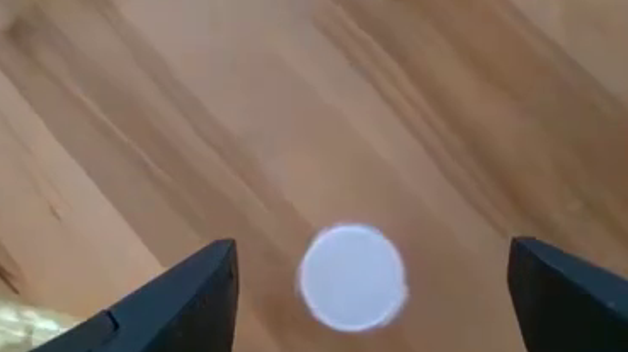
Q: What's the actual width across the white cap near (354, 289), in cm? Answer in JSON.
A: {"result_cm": 3.8}
